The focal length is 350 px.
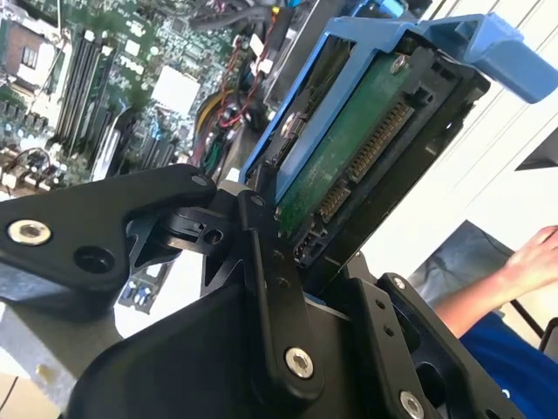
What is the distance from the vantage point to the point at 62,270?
6.2cm

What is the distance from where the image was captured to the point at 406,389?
7.4cm

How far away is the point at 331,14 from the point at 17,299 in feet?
0.97

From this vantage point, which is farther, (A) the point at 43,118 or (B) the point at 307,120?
(A) the point at 43,118

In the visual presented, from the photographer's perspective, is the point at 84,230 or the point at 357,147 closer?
the point at 84,230

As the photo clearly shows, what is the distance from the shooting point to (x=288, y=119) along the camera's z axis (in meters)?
0.17

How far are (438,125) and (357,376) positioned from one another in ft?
0.22

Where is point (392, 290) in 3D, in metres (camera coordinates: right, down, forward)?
(0.039, 0.028, 0.118)

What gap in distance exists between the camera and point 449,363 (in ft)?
0.31

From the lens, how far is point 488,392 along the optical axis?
8.8cm

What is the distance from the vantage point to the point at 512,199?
599 mm

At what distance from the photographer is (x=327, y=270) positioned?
11.4cm

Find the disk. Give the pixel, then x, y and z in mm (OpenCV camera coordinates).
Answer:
(349, 148), at (22, -18, 106)

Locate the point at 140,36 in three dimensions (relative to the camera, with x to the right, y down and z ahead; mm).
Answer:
(-152, -191, 382)

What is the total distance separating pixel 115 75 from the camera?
401mm

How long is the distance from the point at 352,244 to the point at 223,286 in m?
0.04

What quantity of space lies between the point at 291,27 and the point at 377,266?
414 mm
